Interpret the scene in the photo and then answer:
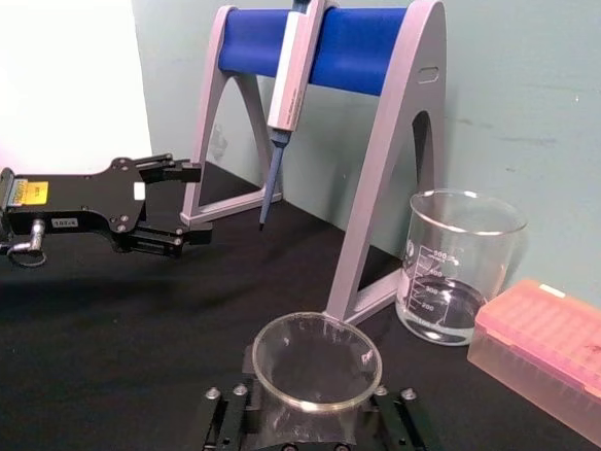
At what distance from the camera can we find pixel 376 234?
20.40 inches

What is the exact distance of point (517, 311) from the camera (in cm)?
32.8

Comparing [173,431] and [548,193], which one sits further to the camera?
[548,193]

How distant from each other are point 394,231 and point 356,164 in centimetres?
9.7

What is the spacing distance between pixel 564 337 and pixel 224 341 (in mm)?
269

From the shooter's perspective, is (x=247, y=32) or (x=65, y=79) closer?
(x=247, y=32)

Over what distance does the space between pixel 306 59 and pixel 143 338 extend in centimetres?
28.8

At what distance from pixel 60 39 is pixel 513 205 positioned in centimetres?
92.0

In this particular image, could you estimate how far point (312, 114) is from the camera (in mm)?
555

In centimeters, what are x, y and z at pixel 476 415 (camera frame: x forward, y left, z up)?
(29.8, -13.0, -14.0)

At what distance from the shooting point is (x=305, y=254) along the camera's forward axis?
1.633 ft

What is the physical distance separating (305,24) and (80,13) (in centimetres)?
73.1

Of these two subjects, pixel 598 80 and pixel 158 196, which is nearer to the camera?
pixel 598 80

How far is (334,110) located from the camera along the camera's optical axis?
20.53 inches

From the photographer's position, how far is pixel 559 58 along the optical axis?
0.322 metres

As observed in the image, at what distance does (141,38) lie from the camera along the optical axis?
0.912 metres

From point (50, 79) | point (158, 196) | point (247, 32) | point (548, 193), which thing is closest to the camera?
point (548, 193)

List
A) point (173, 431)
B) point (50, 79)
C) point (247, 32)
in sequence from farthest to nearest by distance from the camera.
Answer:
point (50, 79) > point (247, 32) > point (173, 431)

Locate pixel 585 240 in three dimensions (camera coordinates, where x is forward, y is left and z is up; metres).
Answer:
(0.343, -0.238, -0.013)

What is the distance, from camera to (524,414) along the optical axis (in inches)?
11.84

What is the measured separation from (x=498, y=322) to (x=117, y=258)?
1.310ft

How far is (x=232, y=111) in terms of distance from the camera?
0.705m

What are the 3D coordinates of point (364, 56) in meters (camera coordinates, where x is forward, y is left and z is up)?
(0.342, -0.054, 0.142)
